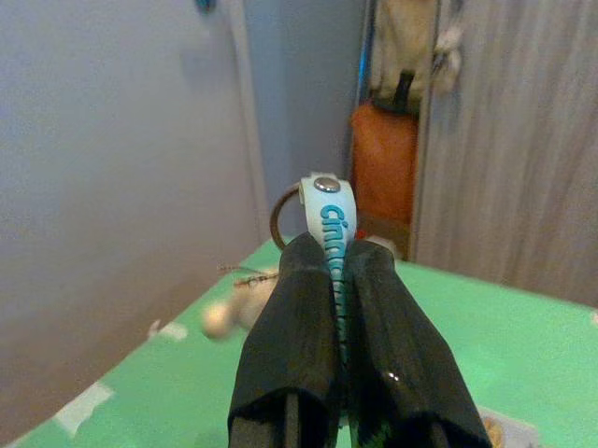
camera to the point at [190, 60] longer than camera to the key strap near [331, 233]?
Yes.

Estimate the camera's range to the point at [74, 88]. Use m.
The depth is 0.586 metres.

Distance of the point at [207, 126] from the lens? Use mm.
Roughly 791 millimetres from the viewpoint.

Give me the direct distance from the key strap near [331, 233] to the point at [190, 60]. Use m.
About 0.733 metres.

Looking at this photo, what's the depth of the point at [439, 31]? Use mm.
Approximately 724 millimetres.

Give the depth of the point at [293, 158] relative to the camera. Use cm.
Around 98.3 centimetres.

